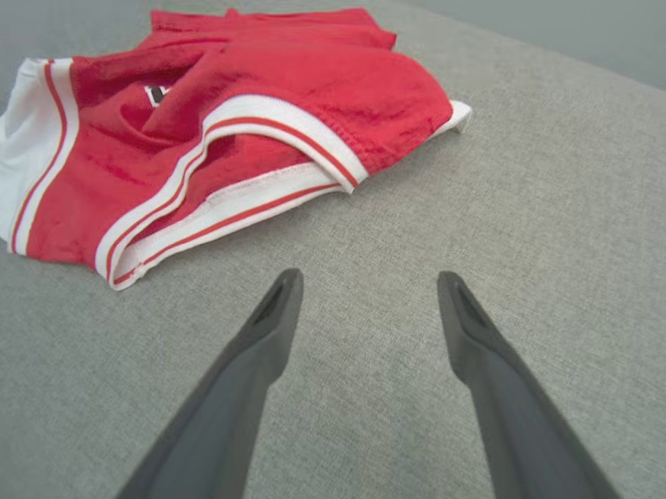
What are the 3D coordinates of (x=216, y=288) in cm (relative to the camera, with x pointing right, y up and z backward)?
(-6.7, -2.3, -20.2)

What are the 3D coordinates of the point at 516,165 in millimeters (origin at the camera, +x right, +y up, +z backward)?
(122, 56, -218)

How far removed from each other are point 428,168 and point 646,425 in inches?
7.06

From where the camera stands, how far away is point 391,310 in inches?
7.28

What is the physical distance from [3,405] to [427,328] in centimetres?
24.3

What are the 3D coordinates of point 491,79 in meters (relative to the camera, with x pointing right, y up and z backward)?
(0.125, 0.135, -0.260)

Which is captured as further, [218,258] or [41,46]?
[41,46]

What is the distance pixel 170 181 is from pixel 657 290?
0.965 ft

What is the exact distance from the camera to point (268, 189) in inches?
7.21

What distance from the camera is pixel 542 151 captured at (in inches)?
8.73

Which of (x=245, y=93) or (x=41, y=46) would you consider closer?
(x=245, y=93)

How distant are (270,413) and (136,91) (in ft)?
0.69

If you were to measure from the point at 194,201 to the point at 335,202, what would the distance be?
83mm

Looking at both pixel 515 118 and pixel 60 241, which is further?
pixel 515 118

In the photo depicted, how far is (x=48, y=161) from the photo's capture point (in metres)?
0.25

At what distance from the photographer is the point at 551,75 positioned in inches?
10.32

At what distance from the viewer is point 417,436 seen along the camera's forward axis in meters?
0.16

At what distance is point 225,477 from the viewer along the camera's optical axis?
0.06 meters

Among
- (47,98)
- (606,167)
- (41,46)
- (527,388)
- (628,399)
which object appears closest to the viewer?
(527,388)

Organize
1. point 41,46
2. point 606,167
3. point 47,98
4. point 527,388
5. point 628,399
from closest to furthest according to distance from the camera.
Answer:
point 527,388 → point 628,399 → point 606,167 → point 47,98 → point 41,46

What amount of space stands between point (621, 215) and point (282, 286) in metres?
0.22

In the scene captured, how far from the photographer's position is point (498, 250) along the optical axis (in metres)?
0.19

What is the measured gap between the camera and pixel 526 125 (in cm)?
23.4
